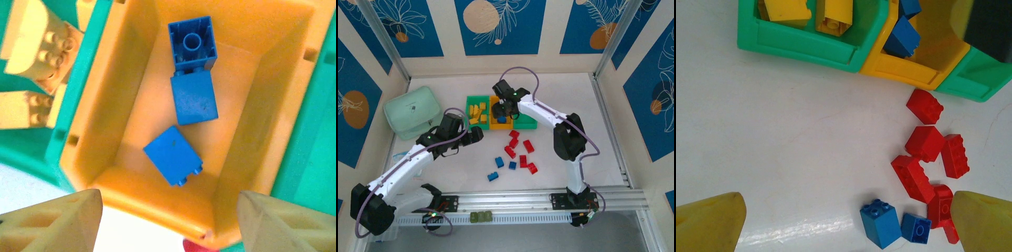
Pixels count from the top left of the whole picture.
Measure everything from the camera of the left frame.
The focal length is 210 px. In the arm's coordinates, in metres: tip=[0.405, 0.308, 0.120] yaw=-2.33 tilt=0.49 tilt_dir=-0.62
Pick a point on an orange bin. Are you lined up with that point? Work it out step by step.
Orange bin: pixel (131, 79)
Where the gripper would land: (175, 170)
Gap right in the picture: about -0.036 m
Gap up in the picture: about 0.072 m
Picture right, in the arm's axes = (cos(yaw), sin(yaw)) = (cos(-2.33), sin(-2.33)) = (-0.688, -0.725)
Picture up, in the arm's axes = (-sin(yaw), cos(yaw)) = (0.725, -0.688)
Move = gap right * picture right + gap up * picture up = -0.036 * (-0.688, -0.725) + 0.072 * (0.725, -0.688) = (0.077, -0.023) m
New position = tip + move = (0.405, 0.308) + (0.077, -0.023) = (0.482, 0.285) m
Length of the move = sqrt(0.077^2 + (-0.023)^2) = 0.080 m
Lined up (within 0.02 m)? 0.080 >= 0.02, so no
